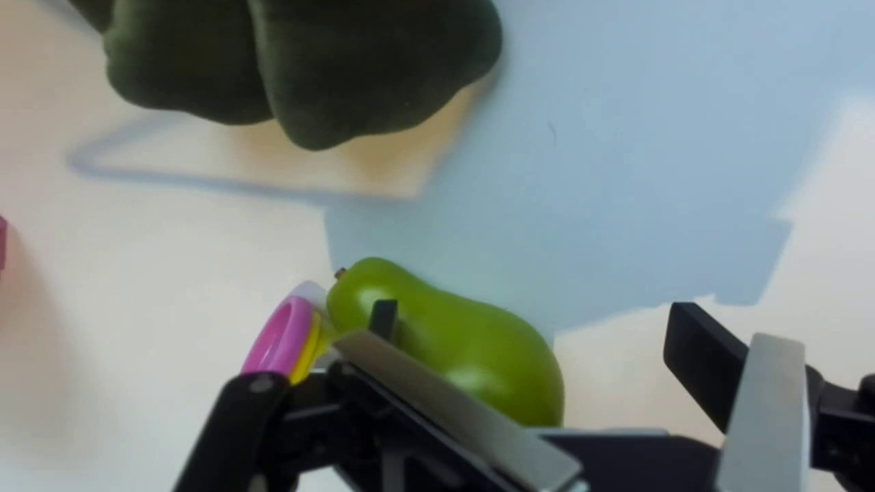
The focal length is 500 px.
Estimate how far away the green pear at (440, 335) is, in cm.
18.7
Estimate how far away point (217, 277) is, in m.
0.214
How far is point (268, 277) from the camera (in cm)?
21.0
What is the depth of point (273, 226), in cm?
19.5
